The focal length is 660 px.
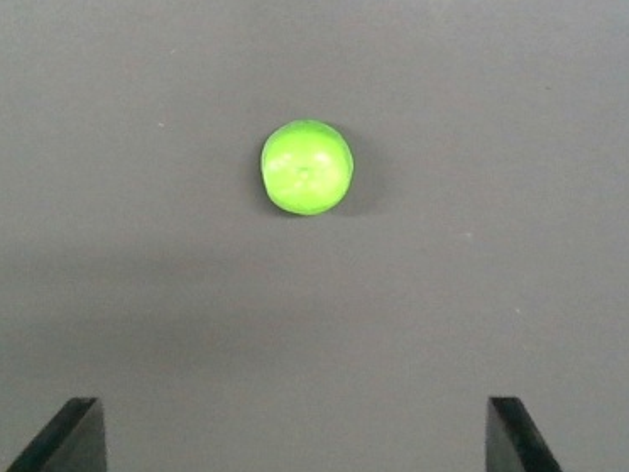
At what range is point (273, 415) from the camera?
0.648 metres

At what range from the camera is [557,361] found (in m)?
0.628

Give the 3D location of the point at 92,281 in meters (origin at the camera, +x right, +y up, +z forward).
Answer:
(-0.207, -0.042, 0.615)

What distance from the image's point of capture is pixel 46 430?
0.136 meters

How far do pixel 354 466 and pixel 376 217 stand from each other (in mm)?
254

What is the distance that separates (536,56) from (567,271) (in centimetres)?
19.9

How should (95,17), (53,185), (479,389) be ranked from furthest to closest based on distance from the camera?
(479,389) > (53,185) > (95,17)

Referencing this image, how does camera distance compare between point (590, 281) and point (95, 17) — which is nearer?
point (95, 17)

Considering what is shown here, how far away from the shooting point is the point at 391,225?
0.595 m

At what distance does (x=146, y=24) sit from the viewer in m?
0.551

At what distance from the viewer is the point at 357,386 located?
638 mm

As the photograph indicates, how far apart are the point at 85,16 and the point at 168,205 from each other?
0.585ft

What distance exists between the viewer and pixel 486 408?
642 mm

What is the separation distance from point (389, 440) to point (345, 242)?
206 millimetres

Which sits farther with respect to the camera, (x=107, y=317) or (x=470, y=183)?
(x=107, y=317)

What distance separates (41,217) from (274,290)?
0.223 m

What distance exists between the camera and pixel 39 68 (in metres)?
0.563

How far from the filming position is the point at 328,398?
642 millimetres

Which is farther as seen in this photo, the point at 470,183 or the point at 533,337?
the point at 533,337

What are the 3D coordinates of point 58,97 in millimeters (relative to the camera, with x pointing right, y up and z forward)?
(-225, 122, 570)

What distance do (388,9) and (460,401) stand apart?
1.226 feet

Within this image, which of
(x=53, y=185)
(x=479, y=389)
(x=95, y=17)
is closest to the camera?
(x=95, y=17)

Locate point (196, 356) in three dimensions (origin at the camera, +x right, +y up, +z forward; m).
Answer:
(-0.112, -0.113, 0.633)
